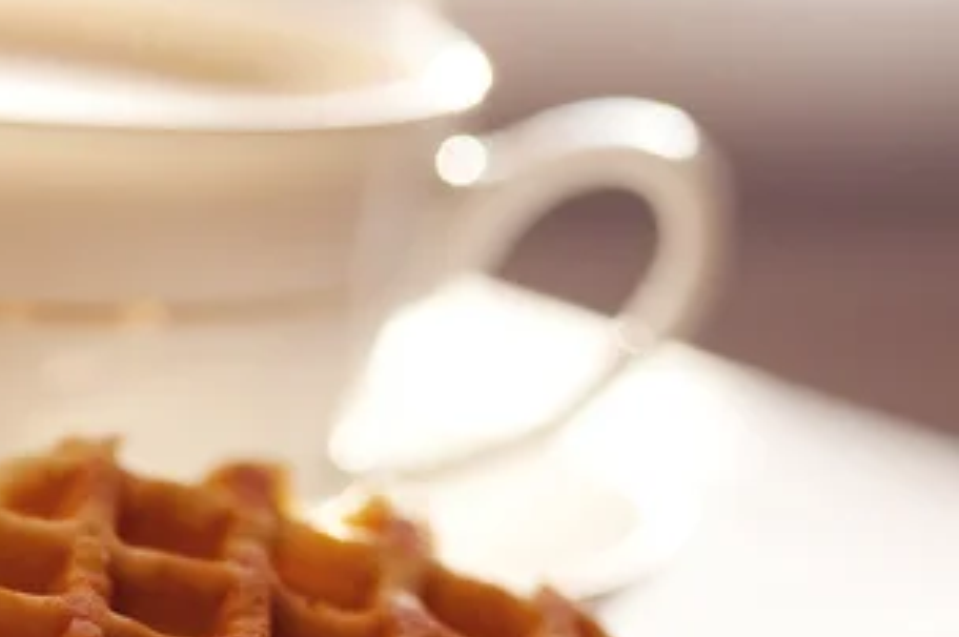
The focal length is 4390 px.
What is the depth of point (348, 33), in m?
0.479
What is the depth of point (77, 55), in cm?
47.8
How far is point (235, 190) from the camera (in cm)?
40.6
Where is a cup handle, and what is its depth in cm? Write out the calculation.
Position in the image: (563, 175)
Edge pixels: (399, 474), (679, 111)
Size in pixels = sqrt((679 - 399)^2 + (474 - 111)^2) = 458 px
Real size ≈ 5.0 cm
Depth = focal length * real size / size in pixels = 4390 * 5.0 / 458 = 47.9 cm
